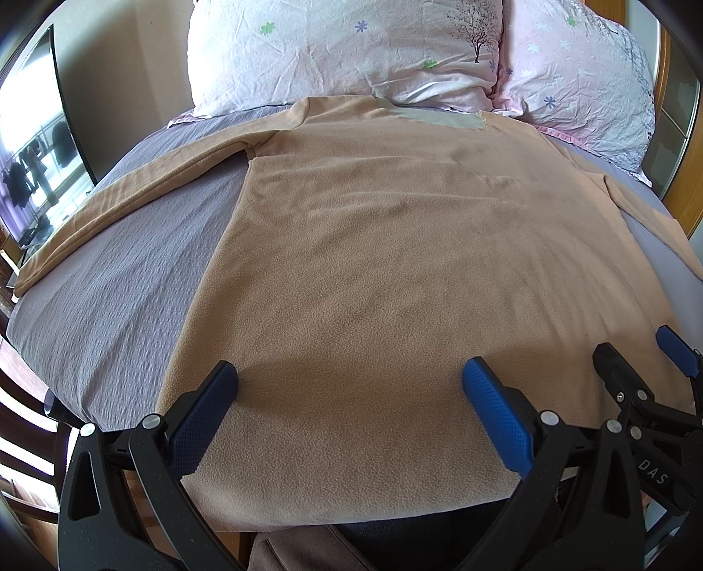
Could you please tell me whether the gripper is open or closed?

Open

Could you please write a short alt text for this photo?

A tan long-sleeved top lies spread out on a bed, seen from behind a black and blue gripper.

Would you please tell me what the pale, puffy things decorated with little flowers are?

They are pillows with a floral print.

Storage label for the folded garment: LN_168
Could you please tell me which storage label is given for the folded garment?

The storage label for the folded garment is LN_168.

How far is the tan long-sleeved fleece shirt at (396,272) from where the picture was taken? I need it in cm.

14.6cm.

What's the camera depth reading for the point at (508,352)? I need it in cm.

11.6cm.

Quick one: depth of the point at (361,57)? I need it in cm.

Approximately 28.7cm.

